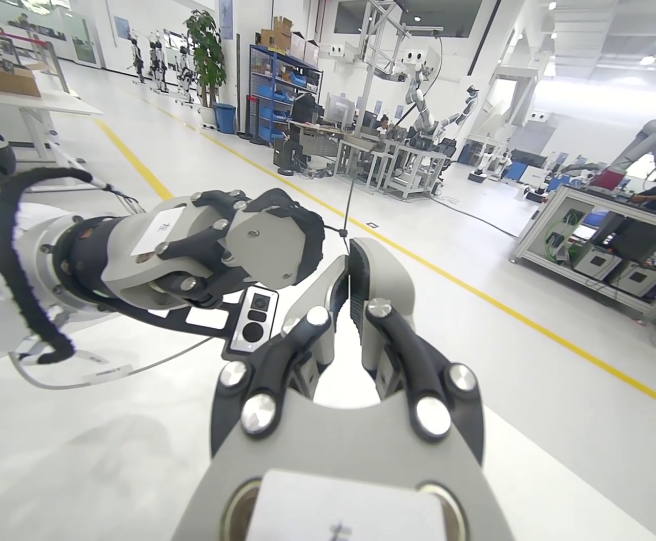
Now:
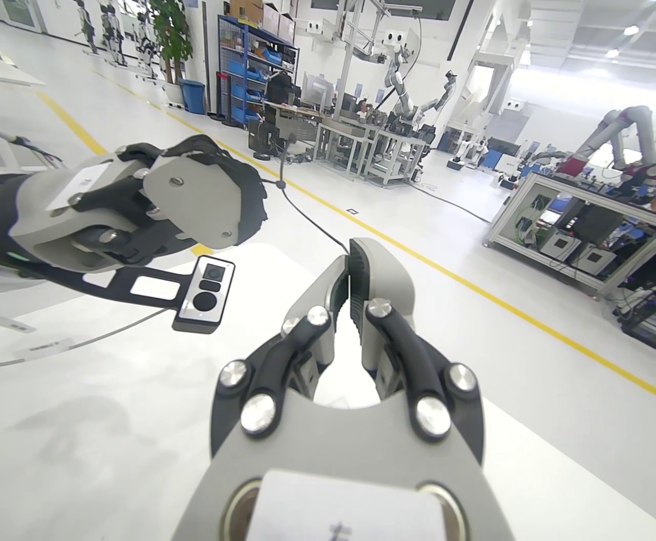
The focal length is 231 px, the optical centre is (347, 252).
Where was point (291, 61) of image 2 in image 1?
[315, 83]
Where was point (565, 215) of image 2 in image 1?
[601, 230]
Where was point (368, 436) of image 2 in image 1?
on the gripper
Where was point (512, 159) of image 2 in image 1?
[538, 171]
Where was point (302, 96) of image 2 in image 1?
[324, 114]
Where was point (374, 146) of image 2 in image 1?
[394, 161]
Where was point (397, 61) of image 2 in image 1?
[418, 79]
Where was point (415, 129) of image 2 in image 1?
[435, 143]
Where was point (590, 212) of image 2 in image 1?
[630, 227]
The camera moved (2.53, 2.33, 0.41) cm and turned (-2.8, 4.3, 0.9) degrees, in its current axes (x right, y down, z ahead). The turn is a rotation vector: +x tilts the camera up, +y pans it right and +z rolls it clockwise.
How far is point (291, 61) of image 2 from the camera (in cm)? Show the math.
Same point in image 1: (315, 83)
Lens distortion: small
Without the rotation = (315, 83) rotated by (2.8, -4.3, -0.9) degrees = (293, 63)
Disparity in x = 293 − 291 = 2 px, too small to triangulate
Estimated depth ≈ 444.8 cm
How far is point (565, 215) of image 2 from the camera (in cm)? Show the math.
Same point in image 1: (601, 230)
Lens distortion: small
Without the rotation = (601, 230) rotated by (2.8, -4.3, -0.9) degrees = (566, 217)
Disparity in y = 217 − 215 = 2 px, too small to triangulate
Estimated depth ≈ 266.0 cm
